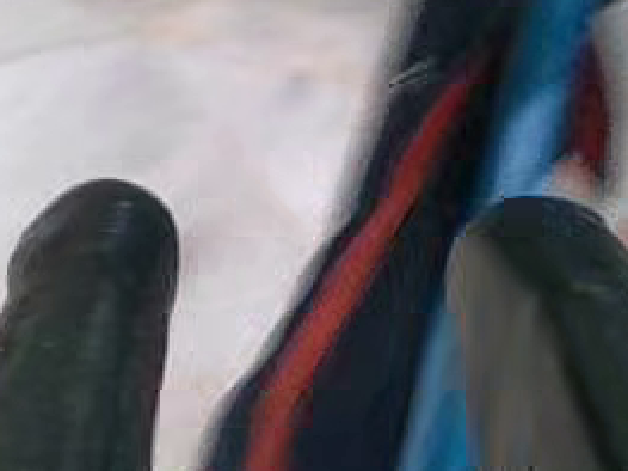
The surface at 111,194 appears at a camera distance of 100 mm.
The segment joining the surface at 99,465 and the surface at 602,233 has a length of 52 mm.
From the lens, the surface at 297,65 is about 1089 mm away.
The real-world distance between the surface at 127,46 and the surface at 111,194 is approximately 1024 mm.
Between the surface at 127,46 and the surface at 99,465, the one that lies farther from the camera is the surface at 127,46.
Between the surface at 256,92 and the surface at 290,192, the distance is 140 mm.
